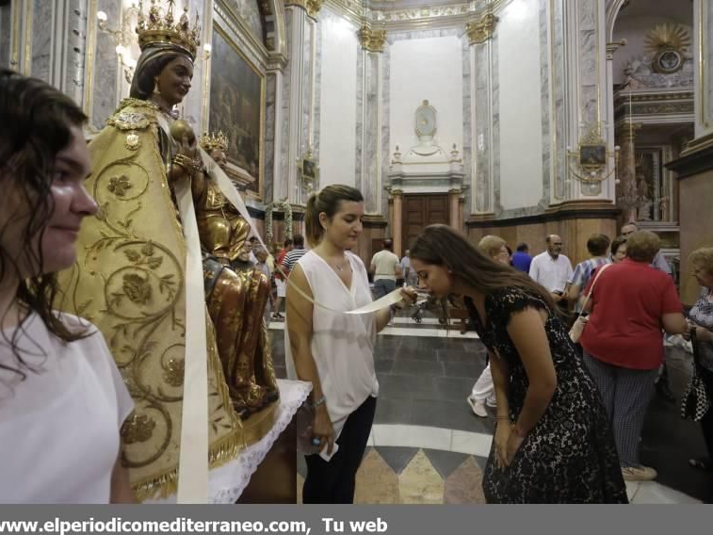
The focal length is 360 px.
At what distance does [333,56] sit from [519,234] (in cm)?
860

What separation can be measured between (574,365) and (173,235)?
4.58 feet

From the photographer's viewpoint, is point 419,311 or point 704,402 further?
point 419,311

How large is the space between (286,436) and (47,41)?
16.9 feet

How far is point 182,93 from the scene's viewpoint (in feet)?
4.59

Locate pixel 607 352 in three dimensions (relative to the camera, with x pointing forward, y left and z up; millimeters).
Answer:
(2381, -1666, -567)

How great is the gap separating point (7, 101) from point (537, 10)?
13.2 meters

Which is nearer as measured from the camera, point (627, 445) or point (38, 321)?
point (38, 321)

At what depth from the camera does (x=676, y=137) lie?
13933mm

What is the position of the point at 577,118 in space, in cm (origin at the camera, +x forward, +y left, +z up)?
(885, -547, 369)

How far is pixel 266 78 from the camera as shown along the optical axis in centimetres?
1053

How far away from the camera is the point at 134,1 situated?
467cm

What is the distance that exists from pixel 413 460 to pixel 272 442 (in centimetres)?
179

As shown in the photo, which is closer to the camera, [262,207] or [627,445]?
[627,445]

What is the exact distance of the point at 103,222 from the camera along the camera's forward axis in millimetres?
1082

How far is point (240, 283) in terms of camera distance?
123 centimetres

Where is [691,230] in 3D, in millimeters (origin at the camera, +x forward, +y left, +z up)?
(4824, -4519, 502)

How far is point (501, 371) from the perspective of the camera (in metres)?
1.38

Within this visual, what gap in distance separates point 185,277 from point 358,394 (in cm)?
82

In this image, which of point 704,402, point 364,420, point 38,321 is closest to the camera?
point 38,321

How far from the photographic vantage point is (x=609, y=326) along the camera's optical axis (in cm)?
236

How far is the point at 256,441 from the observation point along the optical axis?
1.12 metres

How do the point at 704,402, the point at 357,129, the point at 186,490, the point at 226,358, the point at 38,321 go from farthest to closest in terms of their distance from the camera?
1. the point at 357,129
2. the point at 704,402
3. the point at 226,358
4. the point at 186,490
5. the point at 38,321
